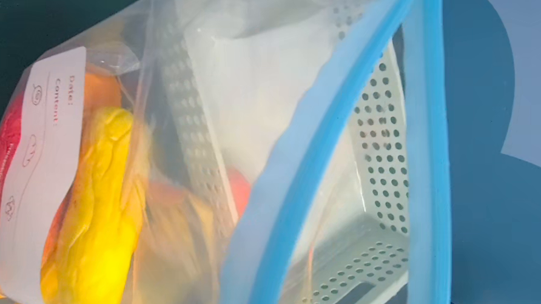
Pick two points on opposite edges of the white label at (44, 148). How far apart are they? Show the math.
Physical size ≈ 12.4 cm
Edge pixels: (15, 300), (64, 52)
Apparent size = √((64 − 15)² + (300 − 52)²) = 253 px
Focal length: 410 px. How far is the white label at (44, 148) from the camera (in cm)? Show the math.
Distance from the camera = focal length × physical size / apparent size = 410 × 12.4 / 253 = 20.1 cm
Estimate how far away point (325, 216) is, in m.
0.487
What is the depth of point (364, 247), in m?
0.483
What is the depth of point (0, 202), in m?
0.216
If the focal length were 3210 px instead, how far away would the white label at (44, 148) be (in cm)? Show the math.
Distance from the camera = focal length × physical size / apparent size = 3210 × 12.4 / 253 = 157.3 cm
